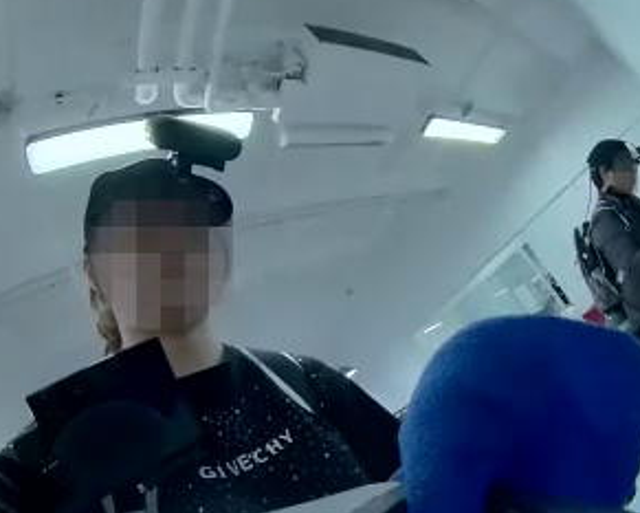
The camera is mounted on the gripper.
Range to pixel (537, 293) (m)? No need to be exact. -> 3.7 metres
Report the point-to-point distance between pixel (537, 293) and pixel (150, 208). Answer in m. No need to be exact. -> 4.5 metres
Is pixel (372, 320) or pixel (509, 137) the nearer one? -> pixel (509, 137)
What is the true 3D distance from pixel (553, 108) to pixel (335, 128) (m)? No need to be exact. -> 3.0 metres
How far away from the viewer does pixel (335, 128) sit (m)? No need to be exact. -> 2.4 metres
Next, the distance between pixel (372, 320) and pixel (418, 192). Answer in m. No need to be exact. -> 1.9 metres
How far into the scene is pixel (418, 192), counting from the camera (m)? No need to be exact. -> 4.1 metres
Does pixel (553, 108) appear deeper in the image than pixel (150, 208)? -> yes
